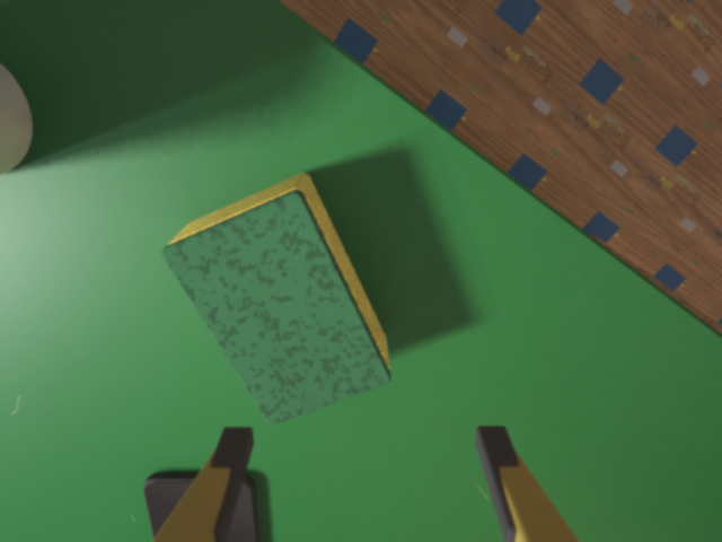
<question>From this vantage point, how far off is the sponge, in inches?</question>
<answer>Maybe 9 inches.</answer>
<question>The surface at (23, 480) vs. the surface at (141, 431) — which is nearer the gripper?</question>
<answer>It's the surface at (141, 431) that's closer.</answer>
<question>How much should the hand move up or down, in its own frame, to line up with the surface at (62, 505), in inches?</question>
<answer>Estimate: 6 inches down.</answer>
